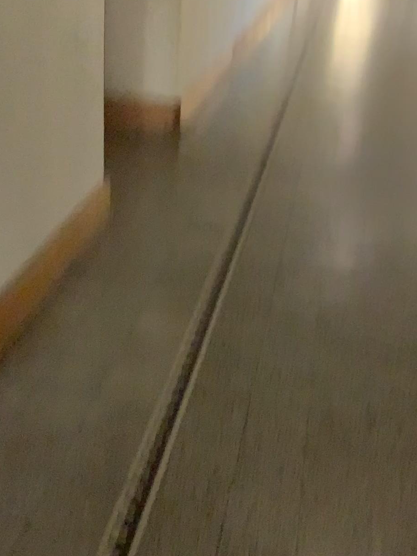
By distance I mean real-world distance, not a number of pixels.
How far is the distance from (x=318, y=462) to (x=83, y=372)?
2.76ft

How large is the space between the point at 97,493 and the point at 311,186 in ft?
8.37

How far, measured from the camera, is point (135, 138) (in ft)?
15.6

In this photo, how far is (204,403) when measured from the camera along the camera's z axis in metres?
2.38

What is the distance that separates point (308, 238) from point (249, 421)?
1475 millimetres

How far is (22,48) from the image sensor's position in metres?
2.42

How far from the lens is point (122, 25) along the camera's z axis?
15.8 ft

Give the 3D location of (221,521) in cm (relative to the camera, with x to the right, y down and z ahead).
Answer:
(4, 65, 193)

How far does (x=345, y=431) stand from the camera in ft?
7.59

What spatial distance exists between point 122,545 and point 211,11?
4016 millimetres

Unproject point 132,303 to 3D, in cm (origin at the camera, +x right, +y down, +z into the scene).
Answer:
(-30, 10, 291)

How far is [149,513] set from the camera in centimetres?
194

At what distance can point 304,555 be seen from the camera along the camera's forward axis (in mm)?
1847

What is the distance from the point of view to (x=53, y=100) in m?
2.80

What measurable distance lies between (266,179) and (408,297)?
51.0 inches

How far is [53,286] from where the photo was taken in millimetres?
2959

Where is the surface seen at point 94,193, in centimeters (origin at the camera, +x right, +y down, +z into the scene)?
(-52, -38, 335)

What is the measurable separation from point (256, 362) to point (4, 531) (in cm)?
110
